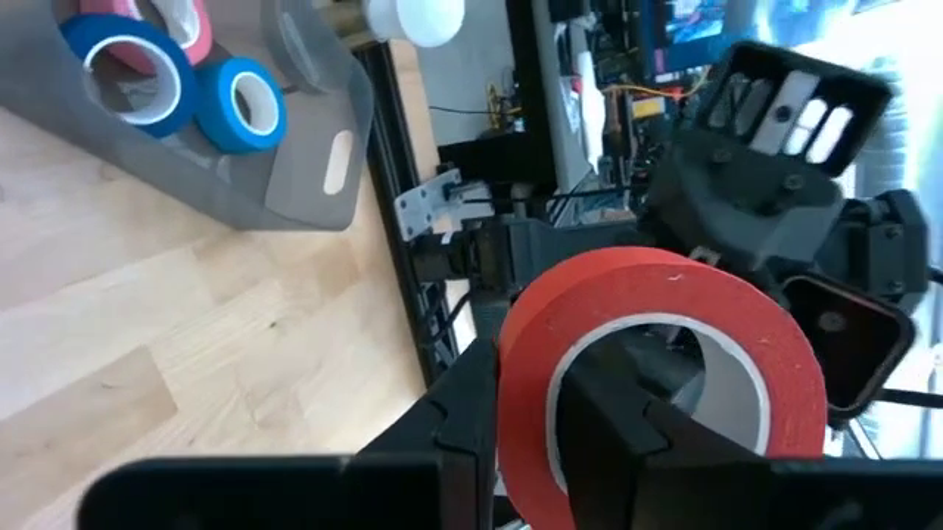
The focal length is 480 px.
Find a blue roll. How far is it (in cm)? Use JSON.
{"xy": [240, 134], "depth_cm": 31.9}
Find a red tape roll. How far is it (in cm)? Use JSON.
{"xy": [613, 289], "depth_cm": 8.7}
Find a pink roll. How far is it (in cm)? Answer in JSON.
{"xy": [181, 22], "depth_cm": 28.5}
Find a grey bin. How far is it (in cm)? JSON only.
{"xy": [326, 80], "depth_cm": 38.6}
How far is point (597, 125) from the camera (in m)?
0.990
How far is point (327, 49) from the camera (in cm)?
38.3
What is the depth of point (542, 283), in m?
0.100
